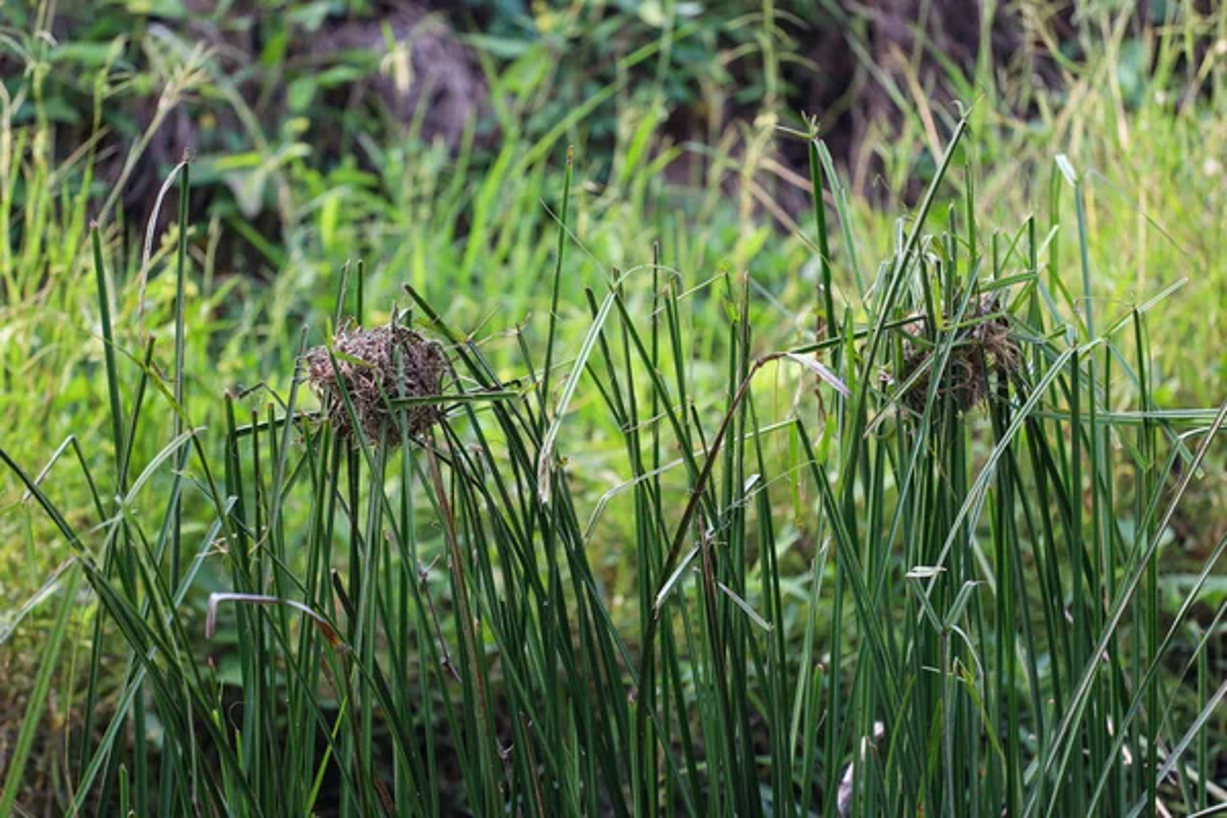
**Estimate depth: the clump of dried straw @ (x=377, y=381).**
1.70 m

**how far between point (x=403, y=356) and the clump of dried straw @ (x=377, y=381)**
0.04 m

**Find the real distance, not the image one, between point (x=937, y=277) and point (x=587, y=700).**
0.46 m

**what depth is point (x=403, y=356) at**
1.73 m

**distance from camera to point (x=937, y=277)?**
1.84 m

